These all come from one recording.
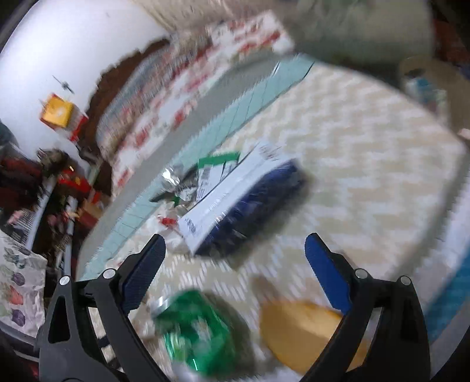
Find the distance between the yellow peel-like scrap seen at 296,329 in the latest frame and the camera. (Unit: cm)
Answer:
10.8 centimetres
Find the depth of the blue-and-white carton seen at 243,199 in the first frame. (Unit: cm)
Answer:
15.4 centimetres
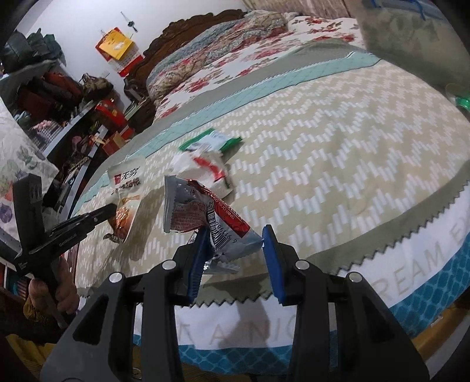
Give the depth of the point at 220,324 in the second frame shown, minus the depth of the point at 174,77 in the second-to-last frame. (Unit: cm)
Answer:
-102.9 centimetres
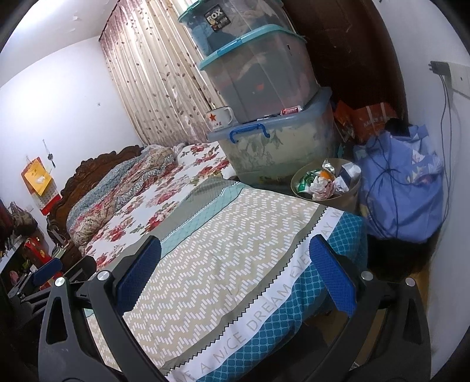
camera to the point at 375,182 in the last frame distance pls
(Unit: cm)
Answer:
53.5 centimetres
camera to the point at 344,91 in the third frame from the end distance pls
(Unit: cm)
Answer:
19.1 centimetres
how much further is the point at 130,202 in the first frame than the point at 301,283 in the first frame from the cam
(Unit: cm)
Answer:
26.8 centimetres
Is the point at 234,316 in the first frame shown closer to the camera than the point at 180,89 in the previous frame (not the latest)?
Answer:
yes
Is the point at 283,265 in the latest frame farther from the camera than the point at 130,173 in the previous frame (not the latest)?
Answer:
yes
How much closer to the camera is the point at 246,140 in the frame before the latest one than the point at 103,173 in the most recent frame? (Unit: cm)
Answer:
168.4 centimetres
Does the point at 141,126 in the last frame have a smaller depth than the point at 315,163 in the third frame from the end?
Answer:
no
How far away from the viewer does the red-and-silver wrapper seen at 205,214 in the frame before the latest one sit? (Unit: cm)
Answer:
10.9 centimetres
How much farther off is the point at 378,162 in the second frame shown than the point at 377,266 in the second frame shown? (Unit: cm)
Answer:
4.0 centimetres
